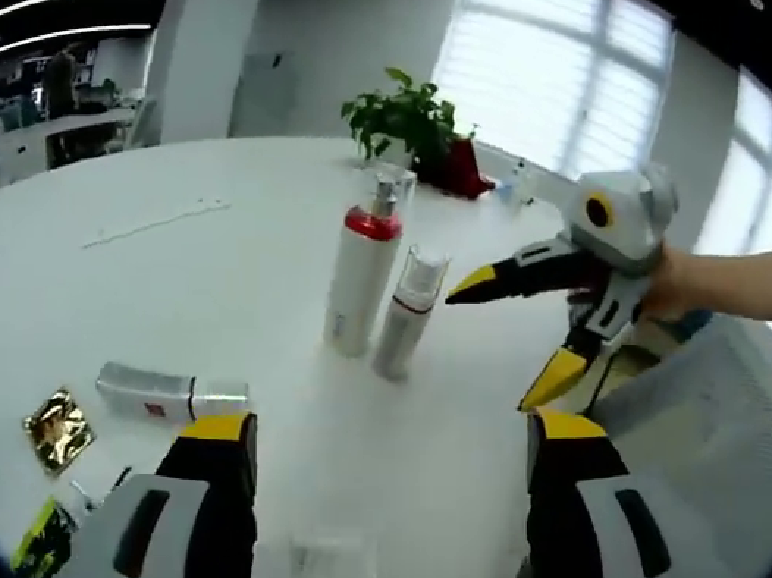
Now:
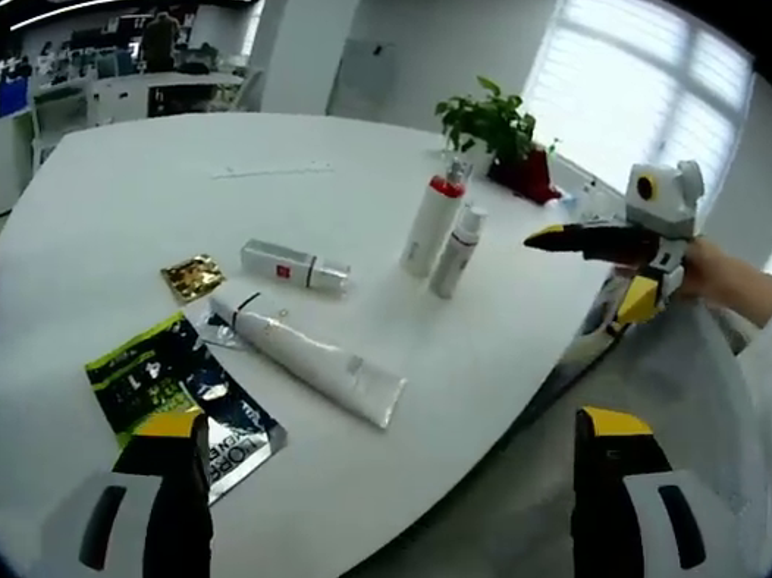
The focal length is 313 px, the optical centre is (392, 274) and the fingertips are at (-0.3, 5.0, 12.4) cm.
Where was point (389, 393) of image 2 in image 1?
out of view
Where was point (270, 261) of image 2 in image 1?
[135, 399]
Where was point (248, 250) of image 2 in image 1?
[103, 384]
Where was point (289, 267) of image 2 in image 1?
[161, 404]
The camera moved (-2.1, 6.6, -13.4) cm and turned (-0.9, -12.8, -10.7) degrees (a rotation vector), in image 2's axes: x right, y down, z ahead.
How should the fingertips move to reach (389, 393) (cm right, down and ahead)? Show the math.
Match in image 1: out of view, so can't triangulate
Depth by eye ~ 25.5 cm
Right of the camera ~ -0.3 cm
Down from the camera ~ 10.2 cm
Offset = (right, down, depth) - fingertips = (-0.3, 10.2, 25.5) - (-0.3, 5.0, 12.4) = (0.0, 5.2, 13.1) cm
Between the fingers? no
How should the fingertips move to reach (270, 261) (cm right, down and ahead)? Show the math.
Match in image 1: (135, 399)
Lens distortion: too large to triangulate
Depth by eye ~ 31.8 cm
Right of the camera ~ -13.1 cm
Down from the camera ~ -1.4 cm
Offset = (right, down, depth) - fingertips = (-13.1, -1.4, 31.8) - (-0.3, 5.0, 12.4) = (-12.8, -6.4, 19.4) cm
Between the fingers? no
